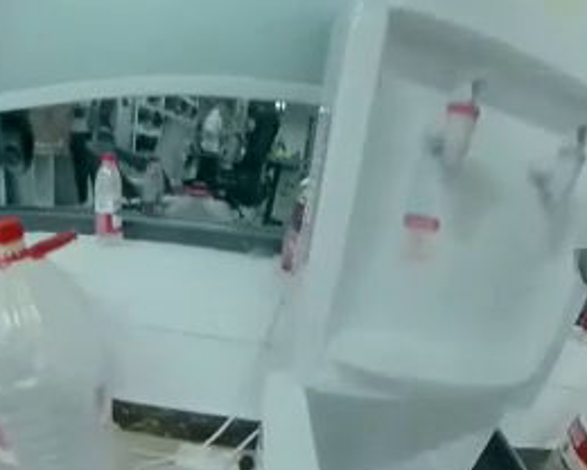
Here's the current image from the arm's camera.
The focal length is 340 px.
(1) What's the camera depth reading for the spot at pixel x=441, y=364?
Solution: 310 mm
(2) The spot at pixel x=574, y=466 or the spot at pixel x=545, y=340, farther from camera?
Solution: The spot at pixel x=574, y=466
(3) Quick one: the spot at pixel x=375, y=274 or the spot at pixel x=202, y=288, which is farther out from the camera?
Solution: The spot at pixel x=202, y=288
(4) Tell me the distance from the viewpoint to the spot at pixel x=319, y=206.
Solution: 297 mm
